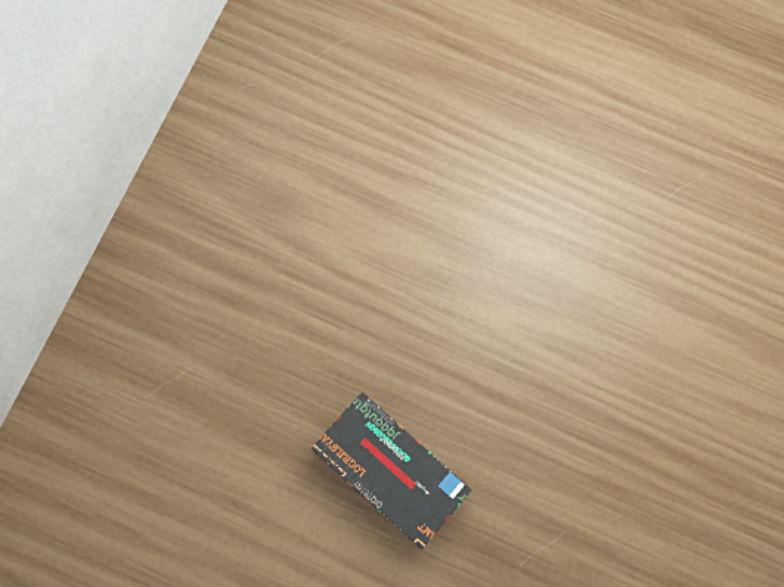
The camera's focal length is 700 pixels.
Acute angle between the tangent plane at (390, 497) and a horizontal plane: 0°
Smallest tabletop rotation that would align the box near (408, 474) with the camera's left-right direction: 42°
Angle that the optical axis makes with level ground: 77°
